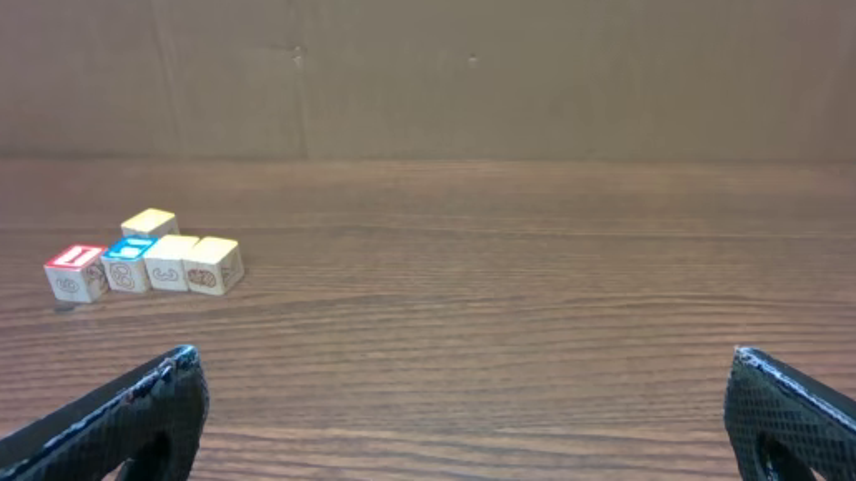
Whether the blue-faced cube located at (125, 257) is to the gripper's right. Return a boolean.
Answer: False
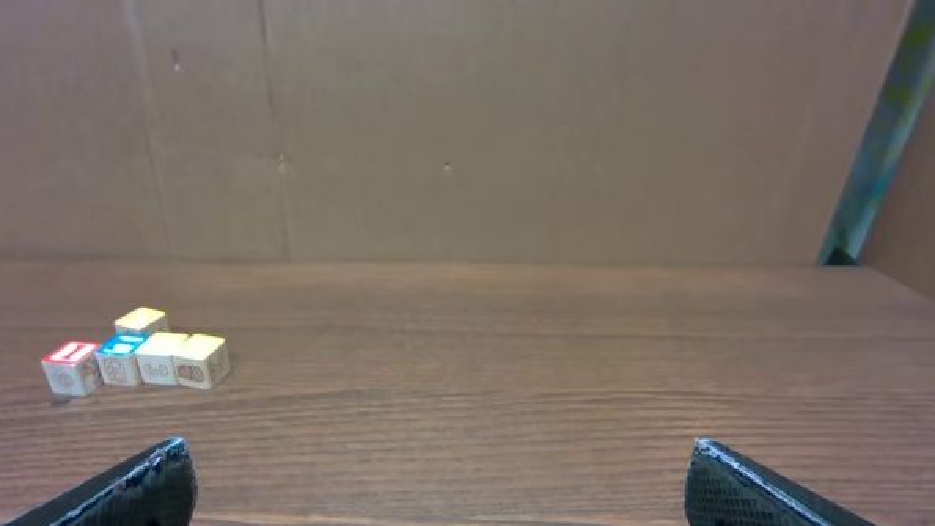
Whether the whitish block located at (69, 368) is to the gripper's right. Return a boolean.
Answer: False
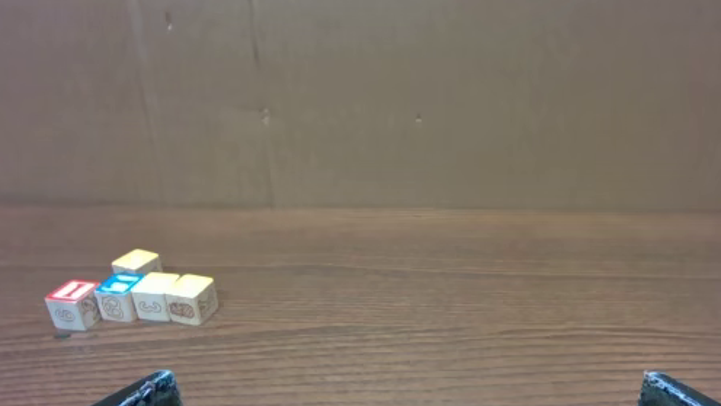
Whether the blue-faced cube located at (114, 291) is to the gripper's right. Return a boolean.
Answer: False
